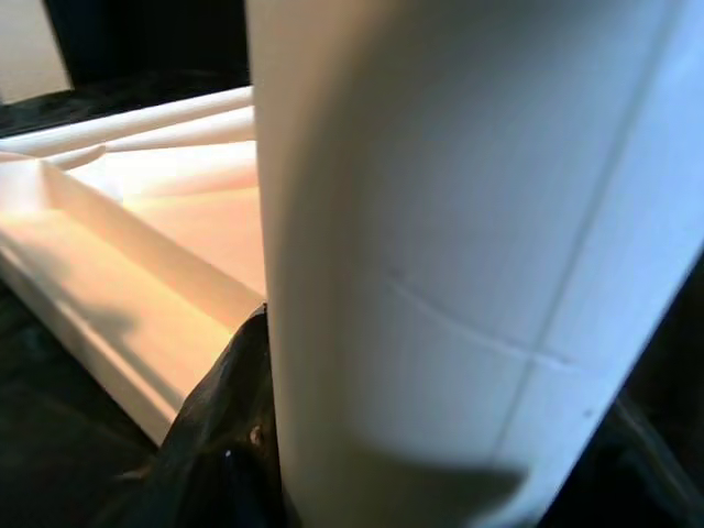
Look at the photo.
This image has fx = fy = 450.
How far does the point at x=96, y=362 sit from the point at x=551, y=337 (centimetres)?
17.6
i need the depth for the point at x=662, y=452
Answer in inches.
2.3
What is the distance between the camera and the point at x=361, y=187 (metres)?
0.050
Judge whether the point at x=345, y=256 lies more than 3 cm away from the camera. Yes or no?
Yes.
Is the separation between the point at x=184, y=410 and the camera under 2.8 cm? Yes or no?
No.
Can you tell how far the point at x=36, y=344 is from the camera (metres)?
0.191
